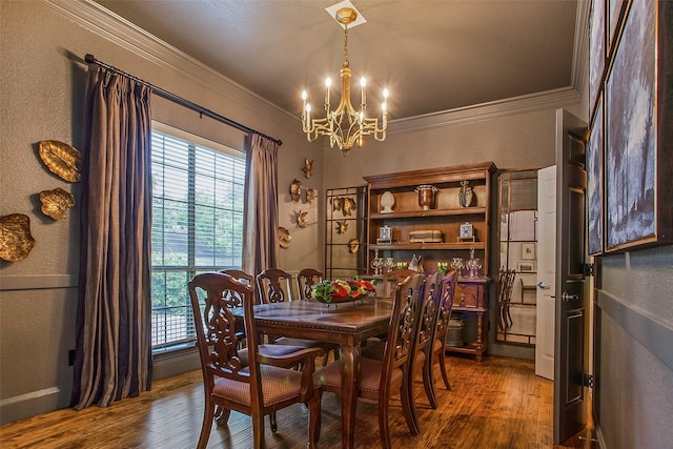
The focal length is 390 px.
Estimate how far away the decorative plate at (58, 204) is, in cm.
277.7
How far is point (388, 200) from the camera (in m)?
5.328
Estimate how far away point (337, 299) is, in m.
2.719
